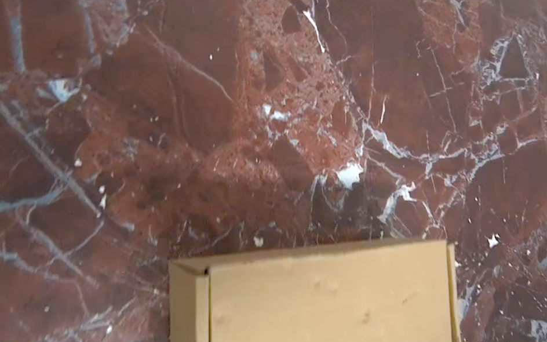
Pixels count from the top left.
Distance of pixel (494, 270) from camera < 50 centimeters?
yep
Depth check: which is nearer the camera, pixel (331, 25) or pixel (482, 94)?
pixel (331, 25)
What depth does the camera see pixel (469, 303) at (cm)?
30.7
Could you estimate how far pixel (482, 273) is from the camera (cm)?
31.8
i need the depth for pixel (156, 273)
Use cm.
19.5
Distance of pixel (482, 273) relative to pixel (494, 270) (cm)?
1.6
